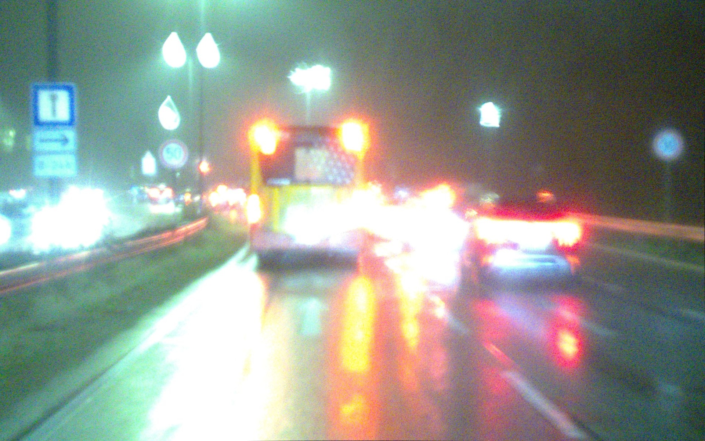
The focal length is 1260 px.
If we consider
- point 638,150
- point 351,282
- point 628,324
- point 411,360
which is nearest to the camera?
point 411,360

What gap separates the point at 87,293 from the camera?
16.7m

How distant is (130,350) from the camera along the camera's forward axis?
12807 mm

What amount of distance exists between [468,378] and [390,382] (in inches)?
29.7

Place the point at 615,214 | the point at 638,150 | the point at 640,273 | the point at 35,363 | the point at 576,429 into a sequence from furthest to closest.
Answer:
1. the point at 615,214
2. the point at 638,150
3. the point at 640,273
4. the point at 35,363
5. the point at 576,429

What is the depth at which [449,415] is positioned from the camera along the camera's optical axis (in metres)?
9.15

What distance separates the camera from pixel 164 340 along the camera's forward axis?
13971 mm

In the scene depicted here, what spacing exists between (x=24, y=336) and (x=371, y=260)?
56.6 feet

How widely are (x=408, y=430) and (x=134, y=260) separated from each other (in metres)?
12.4

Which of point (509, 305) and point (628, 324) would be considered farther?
point (509, 305)

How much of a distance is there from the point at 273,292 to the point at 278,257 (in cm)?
75

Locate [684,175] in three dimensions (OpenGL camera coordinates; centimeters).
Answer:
(874, 106, -3292)

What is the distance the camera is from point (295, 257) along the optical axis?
88.8 feet

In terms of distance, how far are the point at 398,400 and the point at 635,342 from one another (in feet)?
16.7

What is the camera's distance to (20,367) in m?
11.1

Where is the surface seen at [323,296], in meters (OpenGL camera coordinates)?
(-0.58, -1.72, -27.02)

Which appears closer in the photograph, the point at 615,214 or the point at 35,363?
the point at 35,363

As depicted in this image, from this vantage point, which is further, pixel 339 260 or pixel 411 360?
pixel 339 260

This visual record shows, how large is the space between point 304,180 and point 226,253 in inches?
244

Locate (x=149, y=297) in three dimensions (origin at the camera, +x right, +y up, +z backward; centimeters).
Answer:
(-297, -119, -1861)

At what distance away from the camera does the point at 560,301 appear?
18935 millimetres

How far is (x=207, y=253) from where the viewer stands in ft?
107

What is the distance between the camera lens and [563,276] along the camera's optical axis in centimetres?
2081
